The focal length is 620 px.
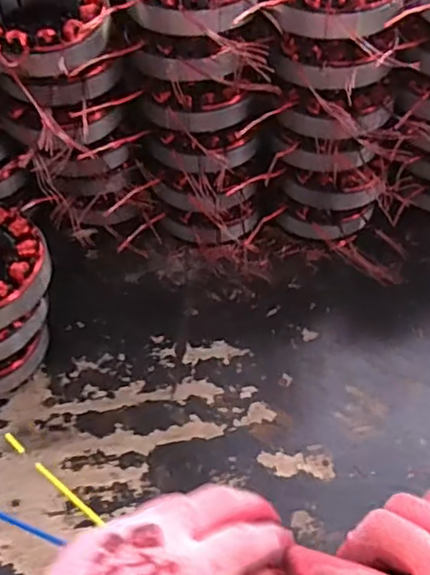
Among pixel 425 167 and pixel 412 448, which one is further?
pixel 425 167

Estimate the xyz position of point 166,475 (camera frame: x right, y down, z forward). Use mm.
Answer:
(-29, 114, 382)

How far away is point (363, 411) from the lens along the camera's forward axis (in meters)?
0.409

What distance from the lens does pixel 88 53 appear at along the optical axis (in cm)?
37.5

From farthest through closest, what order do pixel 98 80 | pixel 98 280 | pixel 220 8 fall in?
pixel 98 280, pixel 98 80, pixel 220 8

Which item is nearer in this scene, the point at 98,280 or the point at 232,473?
the point at 232,473

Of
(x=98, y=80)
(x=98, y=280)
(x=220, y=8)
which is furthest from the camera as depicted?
(x=98, y=280)

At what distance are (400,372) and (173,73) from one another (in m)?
0.252

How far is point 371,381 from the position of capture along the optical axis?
0.422 metres

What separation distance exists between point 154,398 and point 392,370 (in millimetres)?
164

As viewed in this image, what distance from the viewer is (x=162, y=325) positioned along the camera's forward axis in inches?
17.75

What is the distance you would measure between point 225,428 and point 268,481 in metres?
0.044

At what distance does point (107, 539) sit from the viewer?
26.9 cm

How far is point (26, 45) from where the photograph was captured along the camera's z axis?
0.350 m

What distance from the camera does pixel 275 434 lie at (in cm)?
39.8

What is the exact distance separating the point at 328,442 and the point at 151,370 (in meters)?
0.127

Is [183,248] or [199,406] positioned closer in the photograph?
[199,406]

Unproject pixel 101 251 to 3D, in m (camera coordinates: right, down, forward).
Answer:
(-0.090, -0.029, 0.492)

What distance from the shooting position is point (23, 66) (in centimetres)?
35.6

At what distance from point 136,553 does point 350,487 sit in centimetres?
16.5

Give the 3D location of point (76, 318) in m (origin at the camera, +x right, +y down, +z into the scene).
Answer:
(-0.101, 0.022, 0.453)

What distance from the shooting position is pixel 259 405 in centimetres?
41.1

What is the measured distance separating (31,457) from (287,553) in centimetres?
17.2
